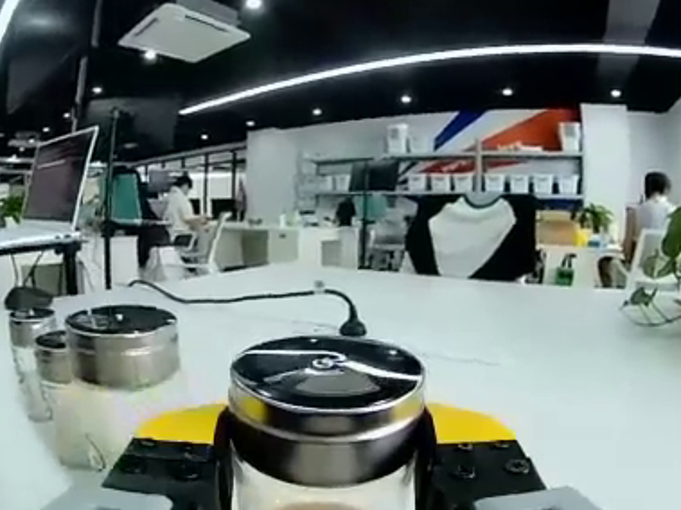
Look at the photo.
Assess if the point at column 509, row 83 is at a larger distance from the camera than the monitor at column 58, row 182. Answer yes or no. yes
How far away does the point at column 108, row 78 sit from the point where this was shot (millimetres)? roughly 3831 mm
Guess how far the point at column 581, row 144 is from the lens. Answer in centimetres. roughly 396.0 cm
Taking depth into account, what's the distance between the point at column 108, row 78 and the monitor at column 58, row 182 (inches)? roughly 174.1 in
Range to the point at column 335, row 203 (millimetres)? roughly 5540 mm
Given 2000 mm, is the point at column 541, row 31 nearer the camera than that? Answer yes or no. no
